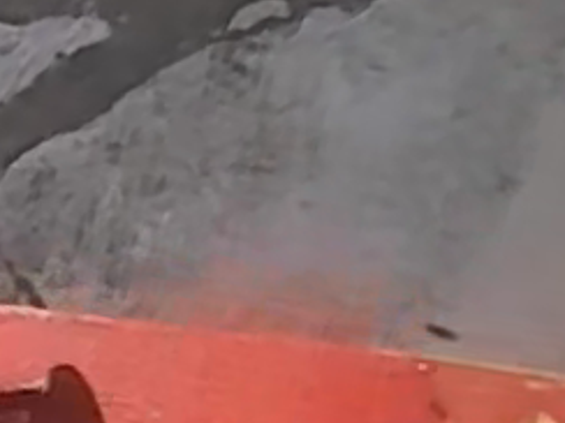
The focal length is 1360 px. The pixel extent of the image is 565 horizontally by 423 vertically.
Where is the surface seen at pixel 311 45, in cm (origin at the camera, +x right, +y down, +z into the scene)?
(2.2, -13.2, 108.2)

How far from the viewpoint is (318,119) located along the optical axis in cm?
105.9

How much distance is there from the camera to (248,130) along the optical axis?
3.445 ft

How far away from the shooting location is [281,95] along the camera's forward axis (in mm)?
1065

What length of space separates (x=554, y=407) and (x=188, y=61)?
65.3 centimetres

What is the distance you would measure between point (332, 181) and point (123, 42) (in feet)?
0.649

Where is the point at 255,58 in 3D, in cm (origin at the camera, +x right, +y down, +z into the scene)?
(-2.1, -12.0, 107.4)

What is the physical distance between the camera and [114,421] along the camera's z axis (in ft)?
1.469

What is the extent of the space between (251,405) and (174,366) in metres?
0.028

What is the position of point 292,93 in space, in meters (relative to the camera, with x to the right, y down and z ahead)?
(0.008, -0.092, 1.066)

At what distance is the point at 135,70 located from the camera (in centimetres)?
105.6

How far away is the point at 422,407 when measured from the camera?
1.492 feet

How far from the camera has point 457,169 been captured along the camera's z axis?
41.20 inches

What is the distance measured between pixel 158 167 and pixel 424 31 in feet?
0.798

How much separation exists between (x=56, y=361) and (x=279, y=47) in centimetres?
65.7

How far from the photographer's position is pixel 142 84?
1.047m

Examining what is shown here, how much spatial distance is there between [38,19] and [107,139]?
0.124 m

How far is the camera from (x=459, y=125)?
1.057 metres
